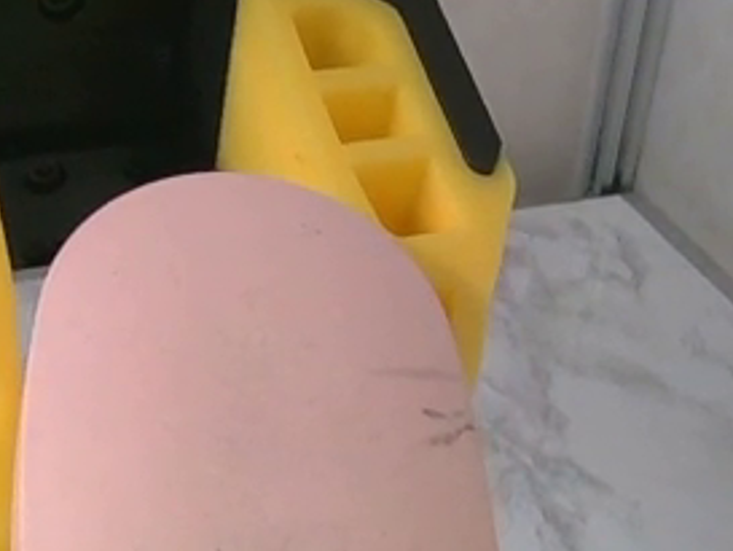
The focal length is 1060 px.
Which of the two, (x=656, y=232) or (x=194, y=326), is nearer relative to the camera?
(x=194, y=326)

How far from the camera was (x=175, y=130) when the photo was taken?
0.539ft

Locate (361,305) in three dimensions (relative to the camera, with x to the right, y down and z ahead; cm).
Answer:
(-0.1, 0.3, 9.9)

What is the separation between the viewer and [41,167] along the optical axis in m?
0.158

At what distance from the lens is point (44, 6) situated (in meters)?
0.143

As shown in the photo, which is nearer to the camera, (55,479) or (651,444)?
(55,479)

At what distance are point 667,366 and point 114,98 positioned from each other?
0.600m

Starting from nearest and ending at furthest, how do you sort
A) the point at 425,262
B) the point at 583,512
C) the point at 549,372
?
1. the point at 425,262
2. the point at 583,512
3. the point at 549,372

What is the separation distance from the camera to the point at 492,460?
625mm

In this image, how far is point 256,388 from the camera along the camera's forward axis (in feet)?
0.299

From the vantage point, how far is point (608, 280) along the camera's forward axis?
0.783 m

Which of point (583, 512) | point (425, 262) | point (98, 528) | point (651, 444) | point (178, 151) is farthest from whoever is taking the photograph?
point (651, 444)

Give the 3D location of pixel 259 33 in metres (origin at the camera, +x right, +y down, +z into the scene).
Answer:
(-0.013, -0.030, 0.128)

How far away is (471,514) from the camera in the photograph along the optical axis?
90 millimetres

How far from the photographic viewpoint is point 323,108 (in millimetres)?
124

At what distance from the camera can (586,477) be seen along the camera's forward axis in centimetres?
61.8

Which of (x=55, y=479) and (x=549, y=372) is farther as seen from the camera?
(x=549, y=372)

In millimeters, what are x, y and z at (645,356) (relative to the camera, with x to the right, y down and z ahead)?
(179, 52, 715)

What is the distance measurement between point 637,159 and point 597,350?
10.26 inches

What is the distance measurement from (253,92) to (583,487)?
1.703 feet

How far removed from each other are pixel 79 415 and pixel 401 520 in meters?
0.028

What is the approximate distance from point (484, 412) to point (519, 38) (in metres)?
0.337
